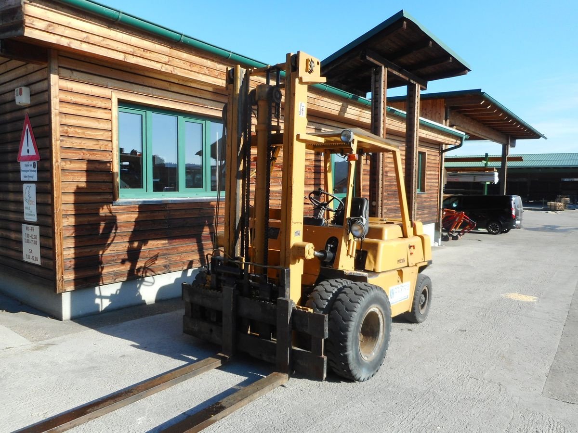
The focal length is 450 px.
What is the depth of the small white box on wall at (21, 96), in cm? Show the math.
Edges: (22, 86), (22, 106)
Actual span ~ 28.1 cm
Span in pixels = 106 - 86 = 20 px
Depth = focal length * actual span / span in pixels = 450 * 28.1 / 20 = 632.2 cm
